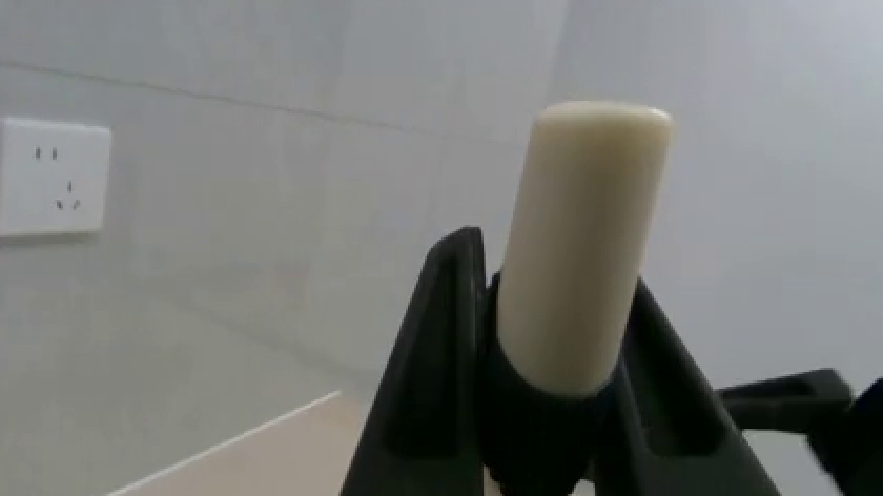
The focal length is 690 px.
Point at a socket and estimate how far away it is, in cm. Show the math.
Position in the image: (53, 177)
Endpoints: (47, 237), (55, 122)
Size in the image = √((55 - 47)² + (237 - 122)²) = 115 px
Physical size ≈ 9.0 cm
Depth = focal length · physical size / size in the image = 690 · 9.0 / 115 = 54.0 cm
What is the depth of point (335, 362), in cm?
104.0
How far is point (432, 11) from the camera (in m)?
0.977
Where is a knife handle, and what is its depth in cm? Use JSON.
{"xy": [581, 223], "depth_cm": 6.8}
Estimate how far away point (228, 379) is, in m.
0.813
